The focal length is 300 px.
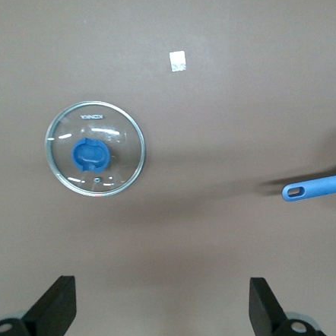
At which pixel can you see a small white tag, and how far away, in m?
[177,60], 0.498 m

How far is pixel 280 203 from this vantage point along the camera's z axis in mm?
556

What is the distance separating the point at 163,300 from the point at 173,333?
8.4 cm

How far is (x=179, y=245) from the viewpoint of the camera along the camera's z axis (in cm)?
56.7

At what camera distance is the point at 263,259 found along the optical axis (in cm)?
57.9

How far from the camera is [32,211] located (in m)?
0.54

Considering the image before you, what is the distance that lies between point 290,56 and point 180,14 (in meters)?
0.20

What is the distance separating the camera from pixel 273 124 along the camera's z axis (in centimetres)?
52.5

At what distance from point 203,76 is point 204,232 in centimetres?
28.7

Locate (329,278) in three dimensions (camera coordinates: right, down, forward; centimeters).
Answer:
(33.8, 23.2, 59.3)

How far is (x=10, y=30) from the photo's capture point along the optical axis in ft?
1.58

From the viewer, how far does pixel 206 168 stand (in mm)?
537

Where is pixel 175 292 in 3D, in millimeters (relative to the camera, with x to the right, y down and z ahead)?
(15, 250, 589)

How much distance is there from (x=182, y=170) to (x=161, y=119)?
3.84 inches

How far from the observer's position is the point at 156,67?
499 mm

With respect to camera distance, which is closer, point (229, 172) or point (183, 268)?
point (229, 172)
